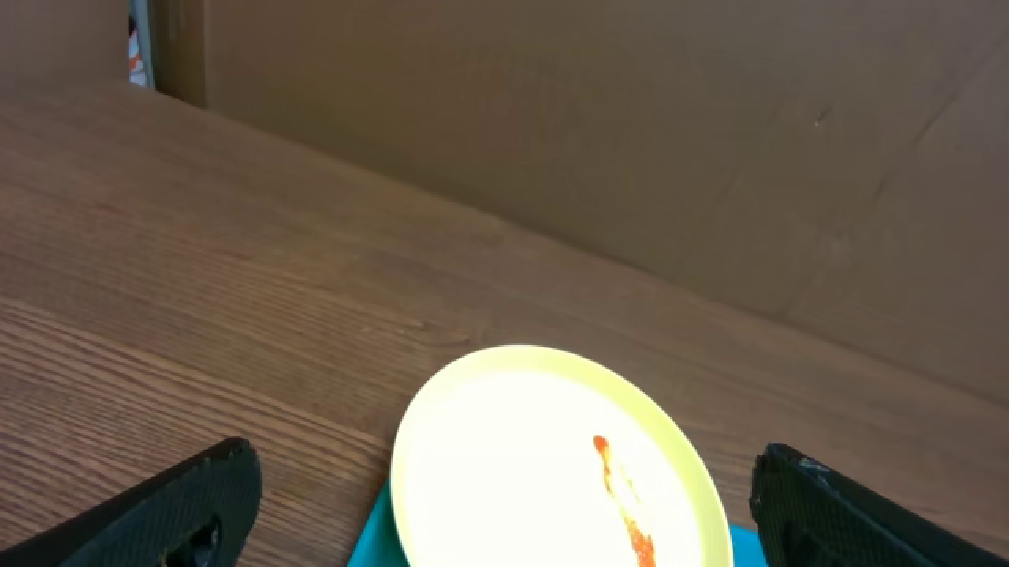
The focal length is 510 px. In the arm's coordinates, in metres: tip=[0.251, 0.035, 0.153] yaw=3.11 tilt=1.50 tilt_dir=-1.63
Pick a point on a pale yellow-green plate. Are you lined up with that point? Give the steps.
Pale yellow-green plate: at (506, 501)
Where the gripper would land if it went straight down: below the image
Error right in the image ≈ 0.053 m
Error up in the image ≈ 0.114 m
Image right, in the arm's axes = (cos(yaw), sin(yaw)) = (cos(3.11), sin(3.11)) = (-1.000, 0.032)
Image up, in the arm's axes = (-sin(yaw), cos(yaw)) = (-0.032, -1.000)
Move = error right * image right + error up * image up = 0.053 * (-1.000, 0.032) + 0.114 * (-0.032, -1.000) = (-0.057, -0.112) m
Target = tip + move = (0.251, 0.035) + (-0.057, -0.112) = (0.194, -0.077) m
Length of the move = sqrt((-0.057)^2 + (-0.112)^2) = 0.126 m
Lined up (within 0.02 m)? 0.126 >= 0.02, so no
